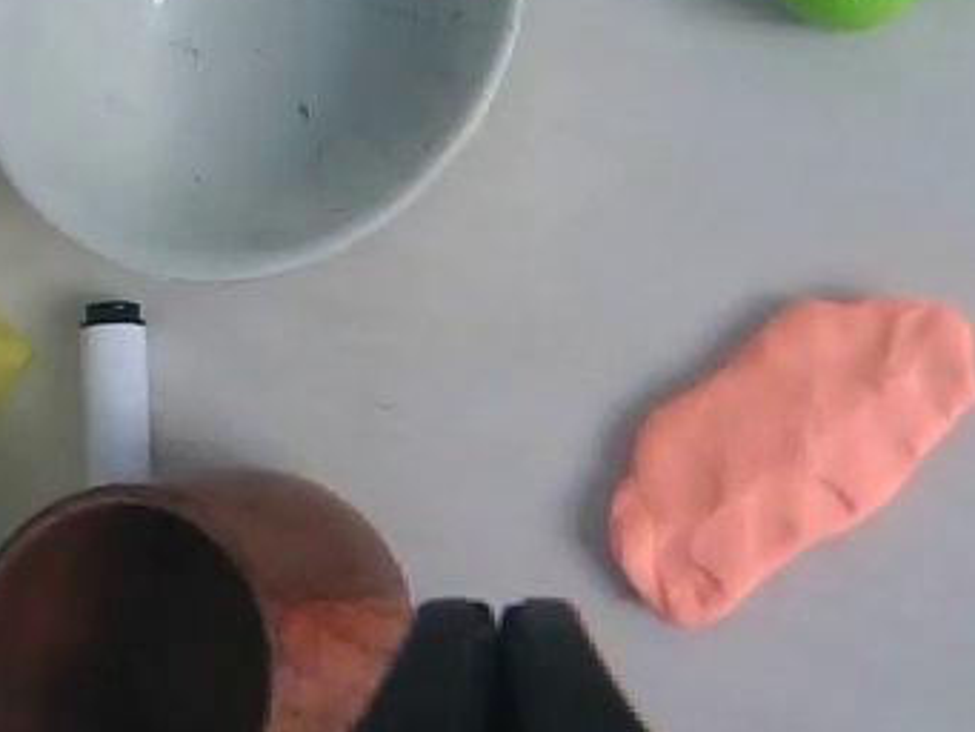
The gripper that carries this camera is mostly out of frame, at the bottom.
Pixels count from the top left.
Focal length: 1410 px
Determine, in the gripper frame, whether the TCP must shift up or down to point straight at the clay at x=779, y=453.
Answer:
Down.
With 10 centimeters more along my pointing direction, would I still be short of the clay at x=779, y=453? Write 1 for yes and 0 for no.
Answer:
1
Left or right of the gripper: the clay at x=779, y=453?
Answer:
Right.
